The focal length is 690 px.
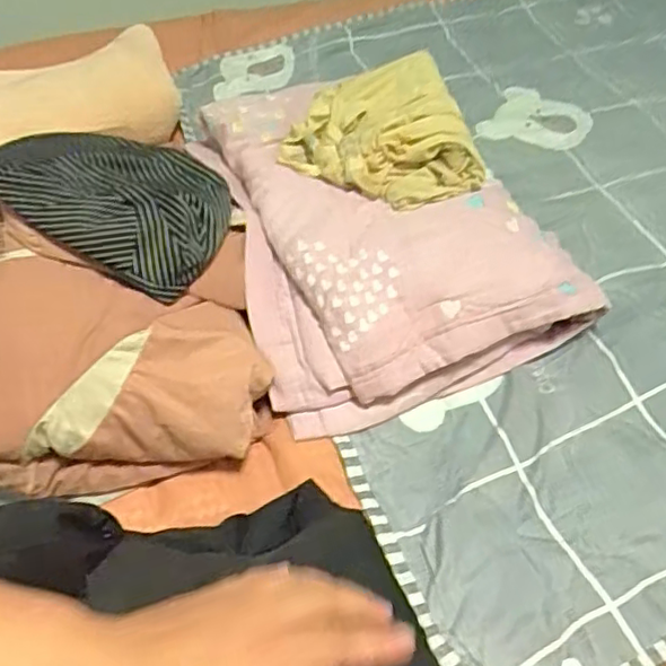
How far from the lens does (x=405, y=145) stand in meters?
0.772

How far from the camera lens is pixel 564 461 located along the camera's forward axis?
2.225 feet

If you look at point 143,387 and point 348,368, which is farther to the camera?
point 348,368

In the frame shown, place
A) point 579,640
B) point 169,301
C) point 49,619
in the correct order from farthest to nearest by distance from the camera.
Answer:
point 169,301, point 579,640, point 49,619

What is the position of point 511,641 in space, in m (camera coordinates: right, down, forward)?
(0.148, 0.255, 0.570)

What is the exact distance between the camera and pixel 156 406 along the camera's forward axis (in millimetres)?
611

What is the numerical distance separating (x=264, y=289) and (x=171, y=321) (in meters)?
0.113

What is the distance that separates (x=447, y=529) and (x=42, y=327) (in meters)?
0.408

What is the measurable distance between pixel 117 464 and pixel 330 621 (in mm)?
362

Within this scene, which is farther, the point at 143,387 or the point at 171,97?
the point at 171,97

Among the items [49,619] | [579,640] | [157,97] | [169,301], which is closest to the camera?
[49,619]

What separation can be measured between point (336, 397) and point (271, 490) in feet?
0.361

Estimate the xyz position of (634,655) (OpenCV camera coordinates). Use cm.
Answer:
(25.0, 26.7, 57.2)

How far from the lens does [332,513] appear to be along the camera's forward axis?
0.584m

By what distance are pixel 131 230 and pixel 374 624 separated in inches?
17.40

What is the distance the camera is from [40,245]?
0.646 metres

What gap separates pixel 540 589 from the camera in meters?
0.602

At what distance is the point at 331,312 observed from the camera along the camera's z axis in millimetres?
676

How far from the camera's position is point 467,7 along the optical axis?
46.66 inches

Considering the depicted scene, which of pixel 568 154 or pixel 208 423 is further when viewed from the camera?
pixel 568 154

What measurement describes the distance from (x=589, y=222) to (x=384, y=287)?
0.363m

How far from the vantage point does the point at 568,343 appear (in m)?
0.760

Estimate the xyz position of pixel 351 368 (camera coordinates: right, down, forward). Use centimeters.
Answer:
(1.8, 3.5, 67.2)
